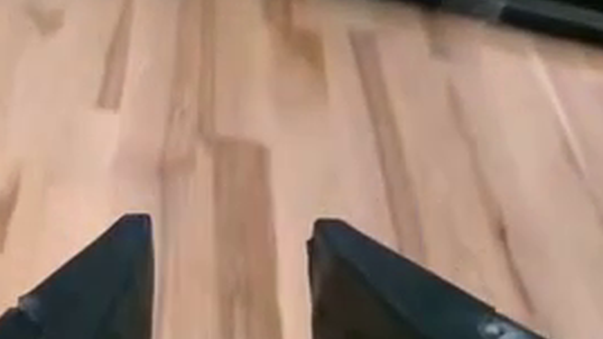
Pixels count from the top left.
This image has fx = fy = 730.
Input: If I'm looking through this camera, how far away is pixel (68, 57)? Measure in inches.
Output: 16.4 inches.
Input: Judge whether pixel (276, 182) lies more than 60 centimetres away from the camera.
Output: Nope.
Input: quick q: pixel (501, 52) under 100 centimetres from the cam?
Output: Yep.
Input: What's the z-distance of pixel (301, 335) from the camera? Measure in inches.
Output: 13.8 inches.
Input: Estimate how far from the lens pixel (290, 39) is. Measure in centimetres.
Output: 50.5 centimetres.
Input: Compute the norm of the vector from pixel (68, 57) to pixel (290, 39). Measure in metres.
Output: 0.159 metres.
